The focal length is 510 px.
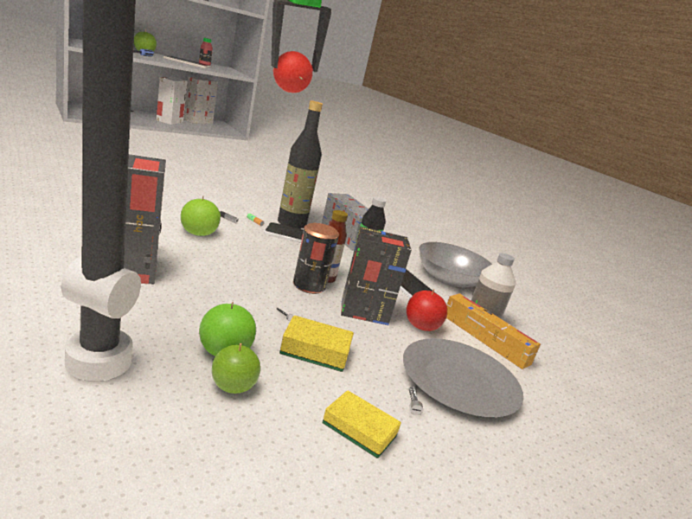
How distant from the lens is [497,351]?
916mm

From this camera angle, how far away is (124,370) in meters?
0.642

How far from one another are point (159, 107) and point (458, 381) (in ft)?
5.194

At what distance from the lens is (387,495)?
56.7 centimetres

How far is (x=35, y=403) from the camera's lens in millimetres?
571

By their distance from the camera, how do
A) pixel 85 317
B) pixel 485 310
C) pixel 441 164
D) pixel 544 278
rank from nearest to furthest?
pixel 85 317, pixel 485 310, pixel 544 278, pixel 441 164

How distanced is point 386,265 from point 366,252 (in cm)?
4.2

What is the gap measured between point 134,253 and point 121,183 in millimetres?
306

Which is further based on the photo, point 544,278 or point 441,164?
point 441,164

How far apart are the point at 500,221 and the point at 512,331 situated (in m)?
0.927

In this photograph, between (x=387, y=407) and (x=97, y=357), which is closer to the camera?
(x=97, y=357)

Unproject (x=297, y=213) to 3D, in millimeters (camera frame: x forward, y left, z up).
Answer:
(1234, 119, 113)

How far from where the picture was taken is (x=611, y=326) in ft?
3.767

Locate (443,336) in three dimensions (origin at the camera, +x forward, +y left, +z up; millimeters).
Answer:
(926, -178, -142)

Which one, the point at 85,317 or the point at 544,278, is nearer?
the point at 85,317

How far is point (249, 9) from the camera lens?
192.4 cm

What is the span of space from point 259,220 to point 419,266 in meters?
0.401

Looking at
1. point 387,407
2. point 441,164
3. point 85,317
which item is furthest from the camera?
point 441,164

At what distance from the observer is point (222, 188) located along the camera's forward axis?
1.405 meters

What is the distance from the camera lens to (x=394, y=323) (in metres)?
0.928

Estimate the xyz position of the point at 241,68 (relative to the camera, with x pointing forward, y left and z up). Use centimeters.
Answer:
(200.4, 41.3, 75.5)

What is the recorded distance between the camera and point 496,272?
956 mm

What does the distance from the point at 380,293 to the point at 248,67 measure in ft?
4.581
